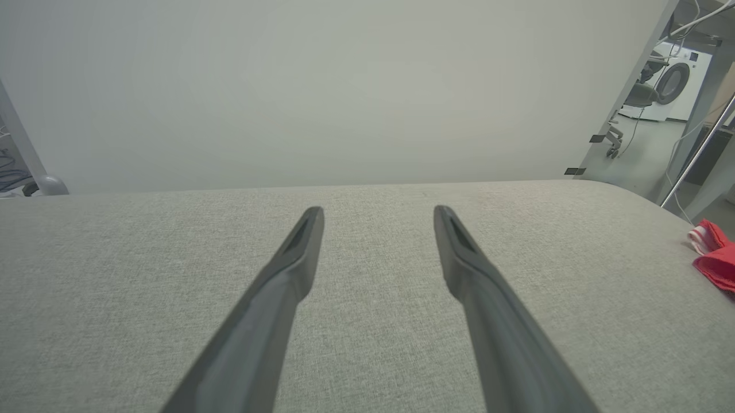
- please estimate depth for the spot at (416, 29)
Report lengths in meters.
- 0.472 m
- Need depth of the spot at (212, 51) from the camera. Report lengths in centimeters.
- 44.0 cm
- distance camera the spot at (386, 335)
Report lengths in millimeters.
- 190 mm
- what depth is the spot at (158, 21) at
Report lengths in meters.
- 0.404 m
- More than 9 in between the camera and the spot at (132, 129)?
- Yes
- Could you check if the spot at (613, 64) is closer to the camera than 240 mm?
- No
